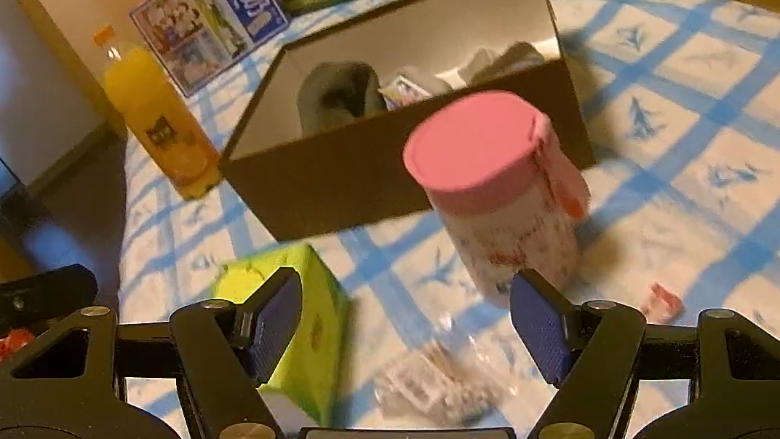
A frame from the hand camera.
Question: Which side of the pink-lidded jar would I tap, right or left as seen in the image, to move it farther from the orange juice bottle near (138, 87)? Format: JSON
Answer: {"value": "left"}

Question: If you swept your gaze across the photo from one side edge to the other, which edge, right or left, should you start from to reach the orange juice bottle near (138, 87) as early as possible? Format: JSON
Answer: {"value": "left"}

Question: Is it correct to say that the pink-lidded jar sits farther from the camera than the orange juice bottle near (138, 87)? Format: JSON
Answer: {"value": "no"}

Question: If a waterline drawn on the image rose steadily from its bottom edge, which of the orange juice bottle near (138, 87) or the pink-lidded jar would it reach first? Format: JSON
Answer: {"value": "the pink-lidded jar"}

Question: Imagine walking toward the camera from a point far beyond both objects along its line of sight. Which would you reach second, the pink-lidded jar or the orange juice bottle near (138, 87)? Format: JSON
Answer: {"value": "the pink-lidded jar"}

